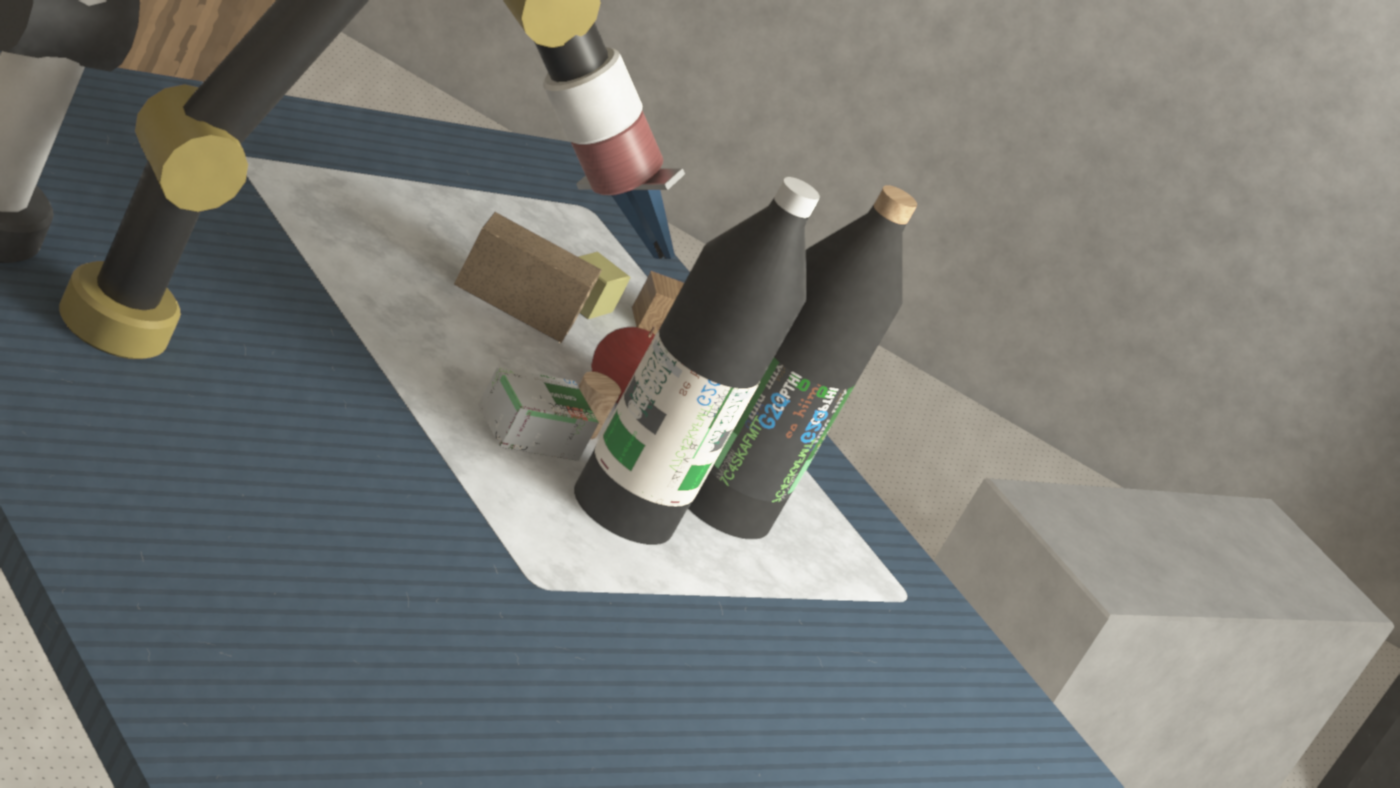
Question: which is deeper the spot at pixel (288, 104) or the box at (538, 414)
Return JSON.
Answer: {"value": "spot at pixel (288, 104)"}

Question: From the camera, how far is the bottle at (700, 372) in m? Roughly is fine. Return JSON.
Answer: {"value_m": 2.1}

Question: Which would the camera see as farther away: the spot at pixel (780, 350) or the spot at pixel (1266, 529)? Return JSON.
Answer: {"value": "spot at pixel (1266, 529)"}

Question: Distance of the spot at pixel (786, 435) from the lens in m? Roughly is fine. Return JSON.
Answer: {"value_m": 2.3}

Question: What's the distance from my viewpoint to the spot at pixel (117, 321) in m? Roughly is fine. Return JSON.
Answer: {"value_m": 2.1}

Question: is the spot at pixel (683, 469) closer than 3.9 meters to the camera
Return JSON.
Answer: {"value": true}

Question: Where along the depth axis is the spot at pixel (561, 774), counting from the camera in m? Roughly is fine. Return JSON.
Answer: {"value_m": 1.9}

